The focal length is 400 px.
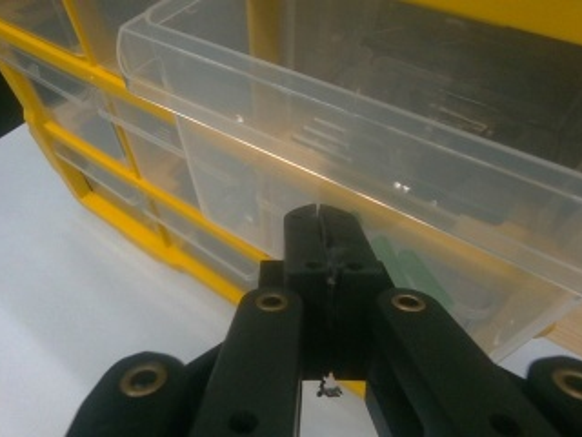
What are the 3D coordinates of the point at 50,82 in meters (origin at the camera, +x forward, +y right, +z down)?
(0.256, -0.160, -0.090)

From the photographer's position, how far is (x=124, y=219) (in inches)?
15.62

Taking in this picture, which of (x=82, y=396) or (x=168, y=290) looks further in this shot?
(x=168, y=290)

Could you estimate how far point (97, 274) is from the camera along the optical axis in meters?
0.386

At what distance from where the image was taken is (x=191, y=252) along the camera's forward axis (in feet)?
1.172

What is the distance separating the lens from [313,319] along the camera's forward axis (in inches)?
3.27

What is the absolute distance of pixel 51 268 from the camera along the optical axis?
390 millimetres

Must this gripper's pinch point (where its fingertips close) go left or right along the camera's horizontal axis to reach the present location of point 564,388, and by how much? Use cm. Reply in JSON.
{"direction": "right", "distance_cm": 3.4}

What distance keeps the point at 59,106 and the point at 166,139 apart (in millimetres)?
153

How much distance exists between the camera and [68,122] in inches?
12.64

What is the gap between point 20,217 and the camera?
16.87 inches

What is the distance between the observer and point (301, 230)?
10.3 cm

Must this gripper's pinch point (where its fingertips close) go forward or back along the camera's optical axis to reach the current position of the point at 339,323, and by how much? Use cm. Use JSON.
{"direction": "back", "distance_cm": 3.0}

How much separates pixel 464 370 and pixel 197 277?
330mm

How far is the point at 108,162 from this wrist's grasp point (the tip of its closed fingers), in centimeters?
25.7

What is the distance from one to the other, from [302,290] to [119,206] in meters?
0.362

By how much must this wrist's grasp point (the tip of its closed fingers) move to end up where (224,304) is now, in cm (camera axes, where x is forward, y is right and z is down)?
(25.6, -6.7, 7.5)

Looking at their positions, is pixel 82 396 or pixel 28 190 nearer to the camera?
pixel 82 396

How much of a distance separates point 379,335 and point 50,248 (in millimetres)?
427

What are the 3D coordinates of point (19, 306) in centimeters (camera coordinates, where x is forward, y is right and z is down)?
(36.4, -25.8, 8.4)

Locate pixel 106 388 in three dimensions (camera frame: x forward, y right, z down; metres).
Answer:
(0.055, -0.026, 0.024)

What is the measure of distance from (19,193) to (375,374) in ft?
1.653

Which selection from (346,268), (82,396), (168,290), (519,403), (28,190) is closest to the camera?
(519,403)

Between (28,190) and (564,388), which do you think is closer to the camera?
(564,388)

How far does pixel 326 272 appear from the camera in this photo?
0.272 ft

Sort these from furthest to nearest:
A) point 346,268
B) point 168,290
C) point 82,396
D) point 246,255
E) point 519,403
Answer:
point 168,290, point 82,396, point 246,255, point 346,268, point 519,403

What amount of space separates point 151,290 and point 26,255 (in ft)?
0.476
